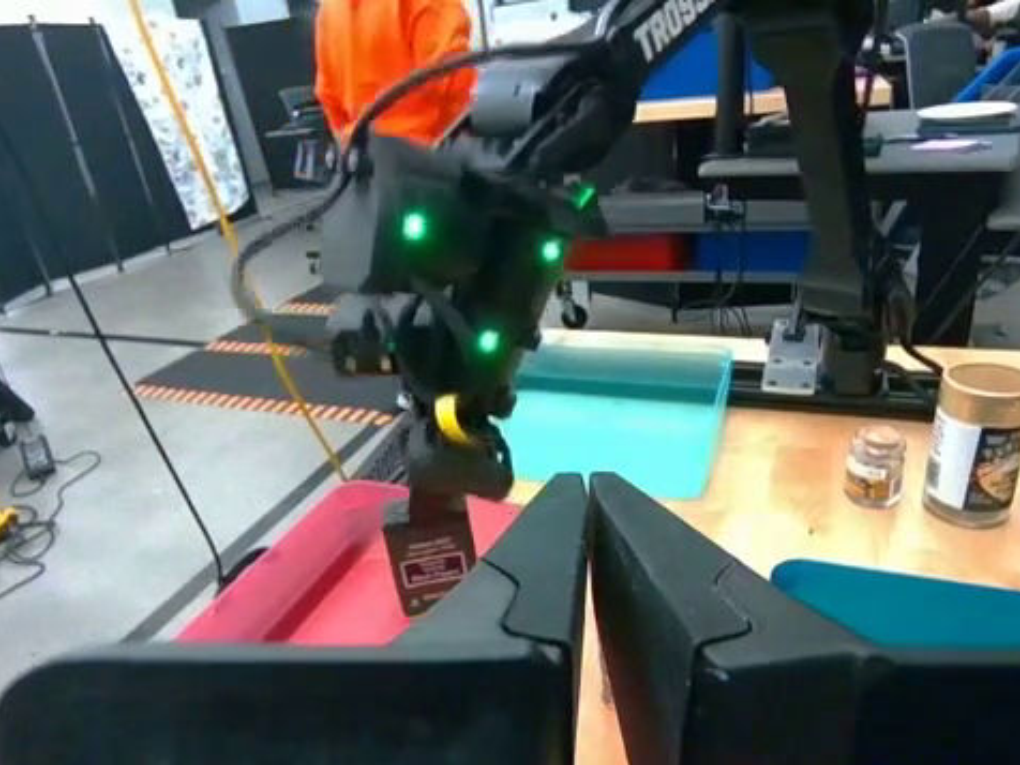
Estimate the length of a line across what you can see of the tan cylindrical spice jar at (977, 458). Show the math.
Actual span ≈ 12.1 cm
Edge pixels: (965, 526), (994, 364)
Span in the image = sqrt((994 - 965)^2 + (526 - 364)^2) = 165 px
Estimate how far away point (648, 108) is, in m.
2.194
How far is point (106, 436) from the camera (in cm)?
285.1
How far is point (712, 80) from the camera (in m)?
2.142
